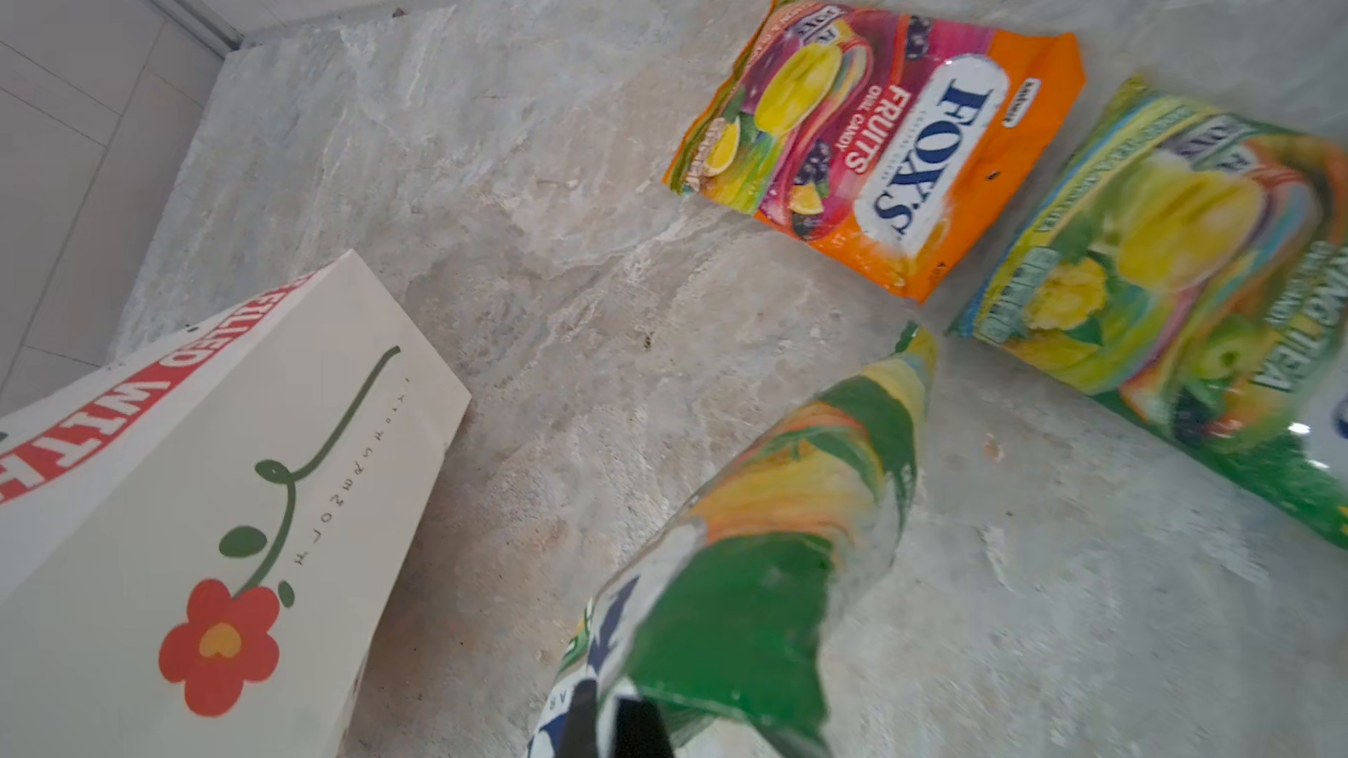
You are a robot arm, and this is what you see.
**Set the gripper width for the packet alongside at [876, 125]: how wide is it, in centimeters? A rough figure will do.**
16

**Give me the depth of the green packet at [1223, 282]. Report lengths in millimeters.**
212

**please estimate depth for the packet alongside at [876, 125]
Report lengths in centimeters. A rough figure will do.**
29

